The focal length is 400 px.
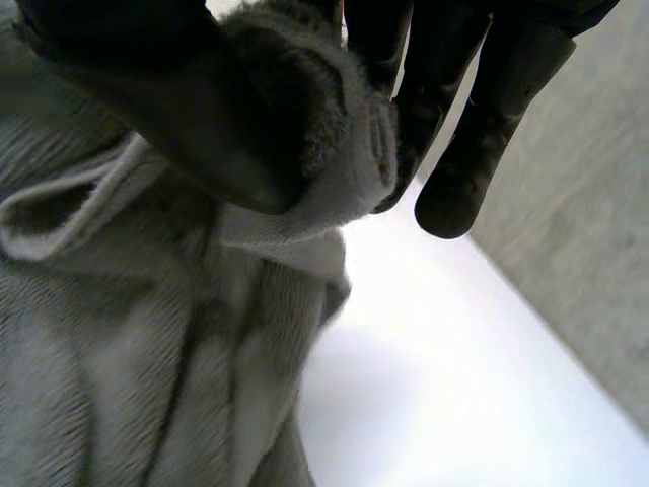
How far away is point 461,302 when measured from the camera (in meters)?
0.496

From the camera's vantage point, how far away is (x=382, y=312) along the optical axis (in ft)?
1.410

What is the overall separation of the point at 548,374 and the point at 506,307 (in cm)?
9.6

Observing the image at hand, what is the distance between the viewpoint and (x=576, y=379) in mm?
496

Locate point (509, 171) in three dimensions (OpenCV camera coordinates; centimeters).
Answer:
(28.8, -10.4, 60.8)

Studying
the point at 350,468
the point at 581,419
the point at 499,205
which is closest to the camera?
the point at 350,468

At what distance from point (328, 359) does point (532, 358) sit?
0.917 ft

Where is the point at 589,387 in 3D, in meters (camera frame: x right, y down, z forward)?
(0.338, 0.185, 0.497)

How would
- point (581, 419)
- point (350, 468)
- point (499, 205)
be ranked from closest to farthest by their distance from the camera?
point (350, 468), point (581, 419), point (499, 205)

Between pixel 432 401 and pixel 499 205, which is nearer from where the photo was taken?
pixel 432 401

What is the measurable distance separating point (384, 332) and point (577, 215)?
1.095ft

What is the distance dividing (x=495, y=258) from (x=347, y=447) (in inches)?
16.35

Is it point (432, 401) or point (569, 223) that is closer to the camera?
point (432, 401)

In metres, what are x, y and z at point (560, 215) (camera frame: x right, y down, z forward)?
(0.334, -0.034, 0.553)

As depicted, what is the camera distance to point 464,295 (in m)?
0.509

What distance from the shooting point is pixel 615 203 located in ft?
1.656

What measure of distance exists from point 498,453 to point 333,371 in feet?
0.567

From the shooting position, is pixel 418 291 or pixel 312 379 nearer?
pixel 312 379

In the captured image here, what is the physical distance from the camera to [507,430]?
38.8cm

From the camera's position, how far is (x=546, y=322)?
0.562 metres

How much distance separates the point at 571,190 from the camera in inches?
21.38

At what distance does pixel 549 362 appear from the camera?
496mm

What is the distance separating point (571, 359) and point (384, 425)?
0.329 metres
